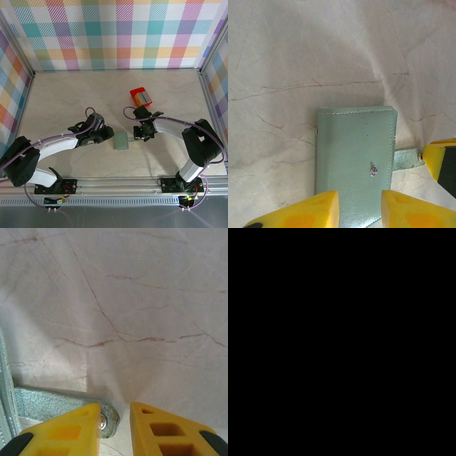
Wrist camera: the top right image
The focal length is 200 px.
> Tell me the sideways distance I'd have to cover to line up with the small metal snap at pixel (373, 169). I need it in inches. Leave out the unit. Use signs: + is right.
0.4
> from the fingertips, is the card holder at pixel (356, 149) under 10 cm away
yes
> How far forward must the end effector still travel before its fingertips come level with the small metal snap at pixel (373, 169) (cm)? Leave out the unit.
6.1
